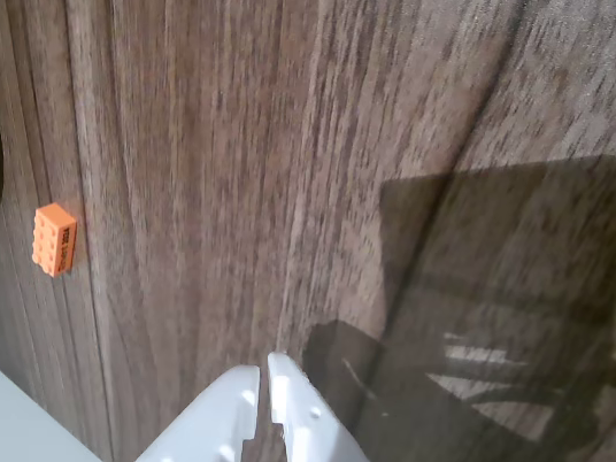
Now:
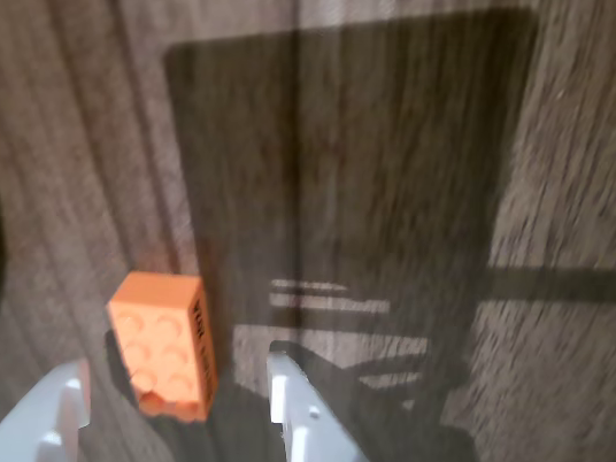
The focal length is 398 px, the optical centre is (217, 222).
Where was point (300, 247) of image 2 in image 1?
[82, 201]
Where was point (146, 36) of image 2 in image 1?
[41, 110]
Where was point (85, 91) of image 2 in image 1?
[27, 123]
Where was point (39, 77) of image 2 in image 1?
[16, 114]
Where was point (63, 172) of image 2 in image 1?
[21, 151]
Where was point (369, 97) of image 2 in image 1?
[91, 148]
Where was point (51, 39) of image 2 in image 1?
[20, 103]
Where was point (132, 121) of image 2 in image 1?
[38, 137]
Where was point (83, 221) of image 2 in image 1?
[25, 172]
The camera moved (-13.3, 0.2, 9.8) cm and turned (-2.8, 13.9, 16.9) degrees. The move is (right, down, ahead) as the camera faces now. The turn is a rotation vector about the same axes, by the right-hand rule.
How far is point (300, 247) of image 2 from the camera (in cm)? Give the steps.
In image 1: (82, 201)
Lens distortion: small
Corrected for the turn = (82, 201) rotated by (2.8, -13.9, -16.9) degrees = (-40, 239)
Shift in x = -40 - 300 = -340 px
Pixels from centre = -40 - 217 = -257 px
Depth = (focal length * move right - pixels from centre * move ahead) / shift = (398 * (-13.3) - (-257) * 9.8) / (-340) = (-5293.4 - (-2518.6)) / (-340) = -2774.8 / (-340) = 8.2 cm
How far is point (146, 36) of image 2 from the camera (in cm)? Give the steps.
In image 1: (41, 110)
Lens distortion: small
Corrected for the turn = (41, 110) rotated by (2.8, -13.9, -16.9) degrees = (-129, 151)
Shift in x = -129 - 146 = -275 px
Pixels from centre = -129 - 217 = -346 px
Depth = (focal length * move right - pixels from centre * move ahead) / shift = (398 * (-13.3) - (-346) * 9.8) / (-275) = (-5293.4 - (-3390.8)) / (-275) = -1902.6 / (-275) = 6.9 cm
